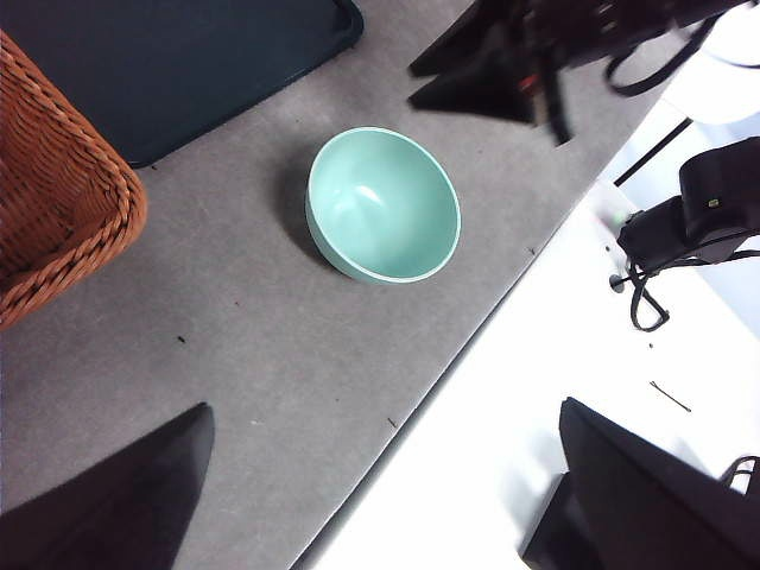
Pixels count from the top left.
Check the distance from my fingertips to the tray near <179, 61>. Answer: 377 mm
How far forward is the bowl near <382, 203>, measured from the fingertips along where the gripper points? Answer: 337 mm
Exercise: find the lateral displacement from the fingertips to the bowl near <382, 203>. Answer: Left by 6 mm
